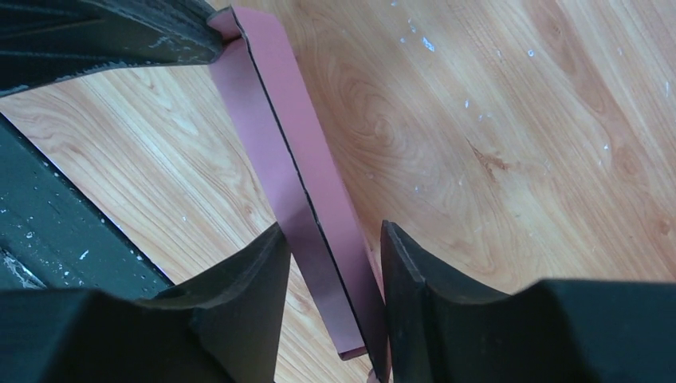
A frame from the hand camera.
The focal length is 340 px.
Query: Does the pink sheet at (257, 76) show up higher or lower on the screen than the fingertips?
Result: higher
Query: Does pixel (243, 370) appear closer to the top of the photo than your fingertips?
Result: no
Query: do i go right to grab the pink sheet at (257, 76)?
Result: no
